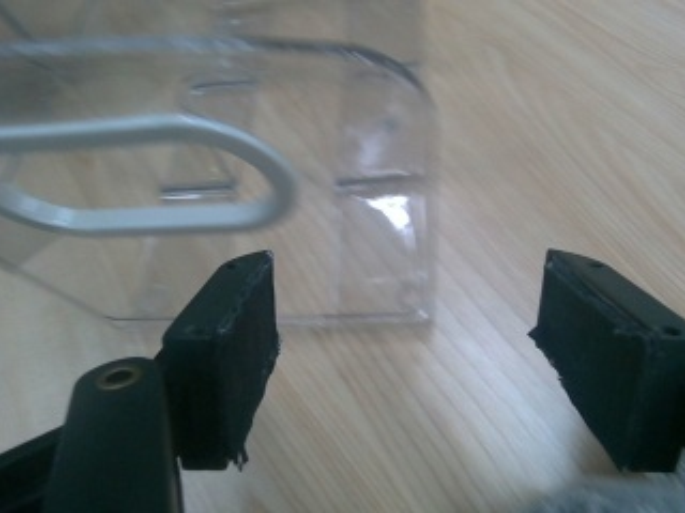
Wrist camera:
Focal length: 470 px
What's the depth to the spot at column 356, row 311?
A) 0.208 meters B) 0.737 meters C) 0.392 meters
A
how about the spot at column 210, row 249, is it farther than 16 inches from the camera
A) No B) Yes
A
